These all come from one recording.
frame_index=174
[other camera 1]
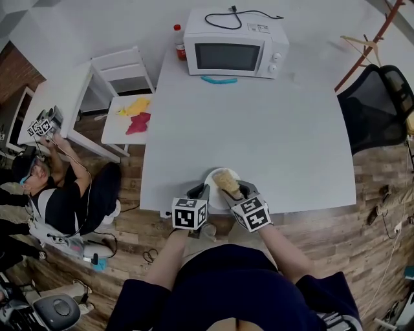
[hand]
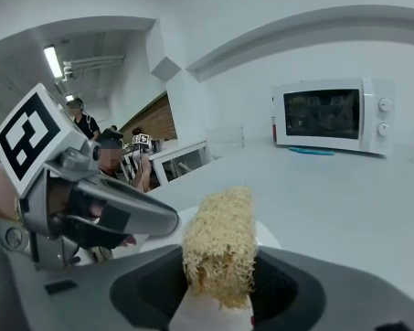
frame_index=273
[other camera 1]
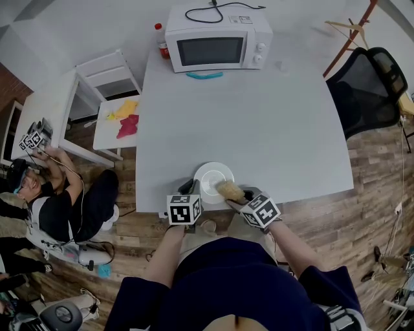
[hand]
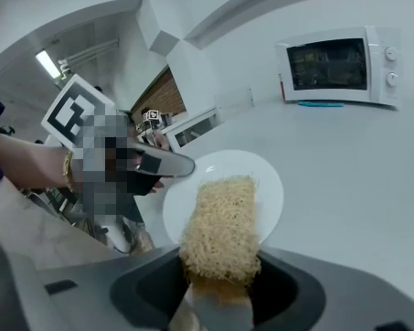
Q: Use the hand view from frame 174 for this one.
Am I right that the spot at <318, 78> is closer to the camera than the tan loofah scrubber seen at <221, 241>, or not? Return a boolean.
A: false
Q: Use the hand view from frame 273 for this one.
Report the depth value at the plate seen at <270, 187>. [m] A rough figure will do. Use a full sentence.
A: The range from the camera to the plate seen at <270, 187> is 0.16 metres.
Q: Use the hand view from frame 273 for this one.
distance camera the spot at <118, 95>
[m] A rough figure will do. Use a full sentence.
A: The spot at <118, 95> is at a depth of 3.83 metres.
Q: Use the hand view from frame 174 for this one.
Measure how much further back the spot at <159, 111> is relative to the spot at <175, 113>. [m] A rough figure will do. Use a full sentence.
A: The depth of the spot at <159, 111> exceeds that of the spot at <175, 113> by 0.57 metres.
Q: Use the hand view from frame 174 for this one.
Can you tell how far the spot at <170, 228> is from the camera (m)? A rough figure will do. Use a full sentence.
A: The camera sees the spot at <170, 228> at a depth of 0.14 metres.
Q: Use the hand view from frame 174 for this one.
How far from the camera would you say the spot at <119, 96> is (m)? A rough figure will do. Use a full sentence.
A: The camera's distance to the spot at <119, 96> comes out to 3.10 metres.
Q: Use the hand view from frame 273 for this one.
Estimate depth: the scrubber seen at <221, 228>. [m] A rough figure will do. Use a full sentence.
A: The camera sees the scrubber seen at <221, 228> at a depth of 0.09 metres.
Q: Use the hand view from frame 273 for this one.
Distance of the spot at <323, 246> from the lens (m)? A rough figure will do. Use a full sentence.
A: The range from the camera to the spot at <323, 246> is 0.08 metres.
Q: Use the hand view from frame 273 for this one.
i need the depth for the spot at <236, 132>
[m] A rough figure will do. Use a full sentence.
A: Measured from the camera, the spot at <236, 132> is 0.40 metres away.
